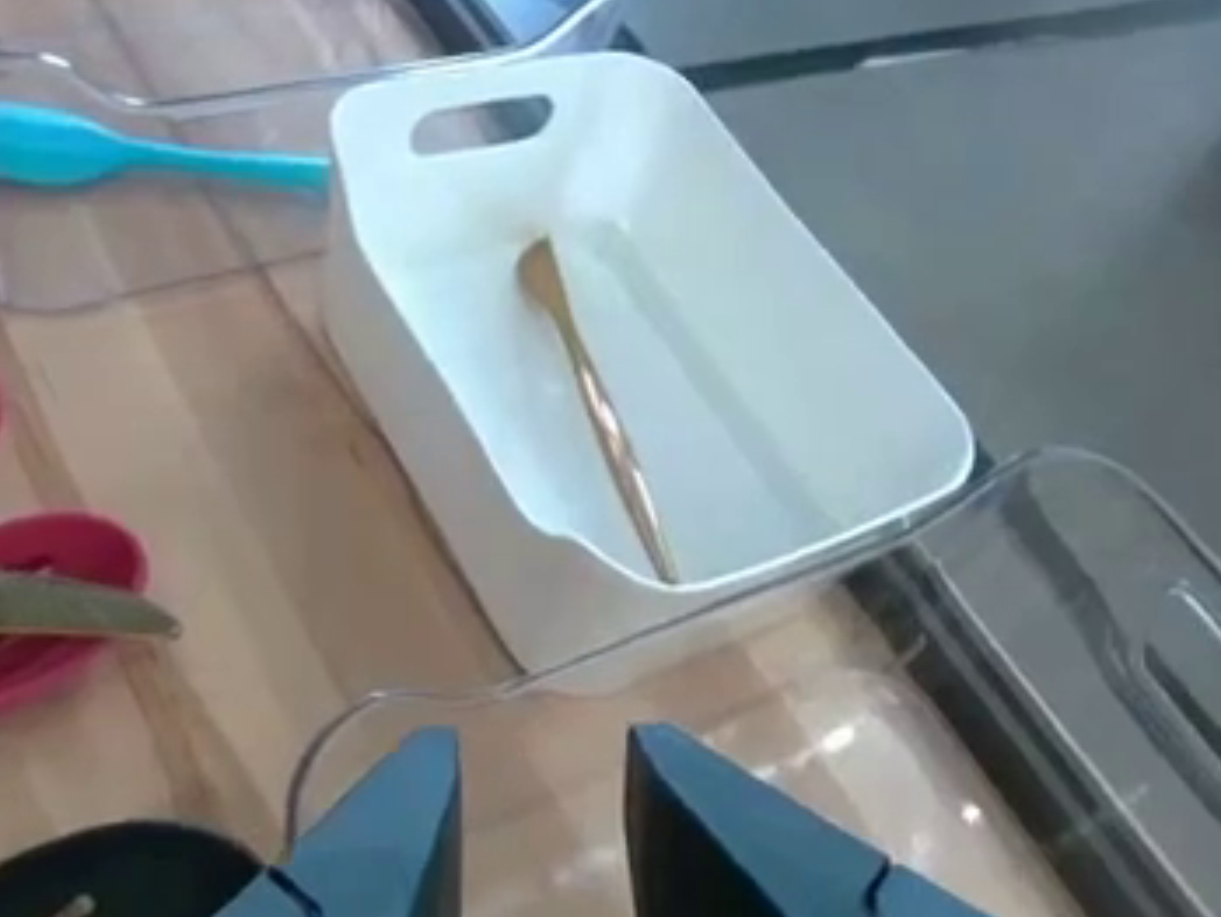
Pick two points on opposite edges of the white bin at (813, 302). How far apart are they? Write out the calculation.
Real span ≈ 15.2 cm
Edges: (392, 447), (791, 214)
Span in the image = √((791 - 392)² + (447 - 214)²) = 462 px
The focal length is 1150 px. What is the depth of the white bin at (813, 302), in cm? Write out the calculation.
Depth = focal length × real span / span in the image = 1150 × 15.2 / 462 = 37.8 cm
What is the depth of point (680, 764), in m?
0.096
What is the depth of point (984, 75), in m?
2.317
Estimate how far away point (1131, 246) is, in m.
2.121
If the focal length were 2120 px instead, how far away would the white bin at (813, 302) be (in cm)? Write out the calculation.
Depth = focal length × real span / span in the image = 2120 × 15.2 / 462 = 69.7 cm
